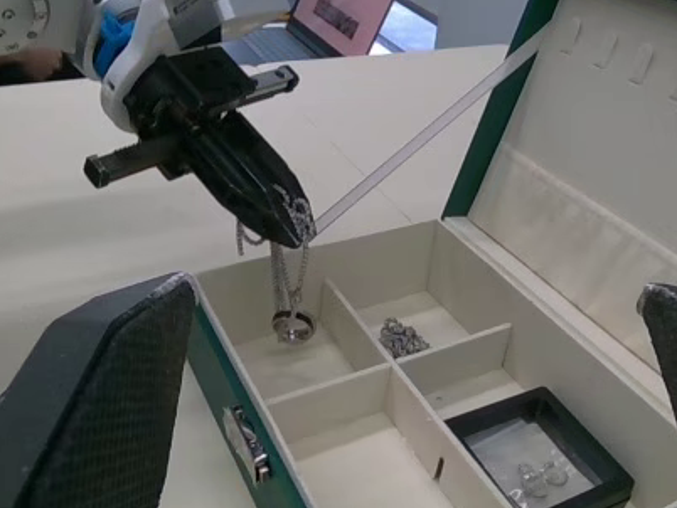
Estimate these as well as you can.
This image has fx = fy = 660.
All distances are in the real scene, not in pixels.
[request] Please estimate how far point [253, 337] lies from point [186, 140]. No need to be exact.
[reply] Looks like 126 mm.
[request] I want to know how far point [218, 64] is from the camera. No need to be exact.
[reply] Looks like 307 mm.
[request] Tell me by how much point [413, 480] is farther from the camera than point [164, 330]. No need to be exact.
[reply] Depth difference is 225 mm.
[request] Give an estimate of the distance between point [218, 64] and point [219, 328]. No need to be exact.
[reply] 123 mm
[request] What depth would a depth sensor at the camera report for point [253, 337]? No need to be exact.
[reply] Estimated at 377 mm.
[request] Quick one: point [271, 318] nearer the lens than point [186, 140]?
[reply] Nope
[request] From the camera's point of view, is point [219, 328] more than 120 mm away?
[reply] Yep
